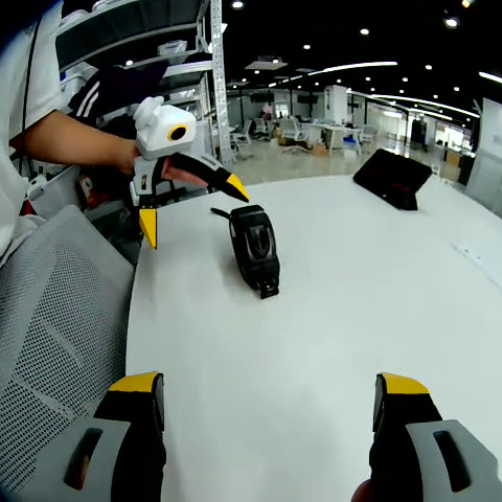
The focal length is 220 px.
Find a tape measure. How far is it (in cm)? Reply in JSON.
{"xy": [253, 245], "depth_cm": 24.6}
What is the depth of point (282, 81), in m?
4.014
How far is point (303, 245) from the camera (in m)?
0.340
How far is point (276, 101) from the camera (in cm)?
434.4
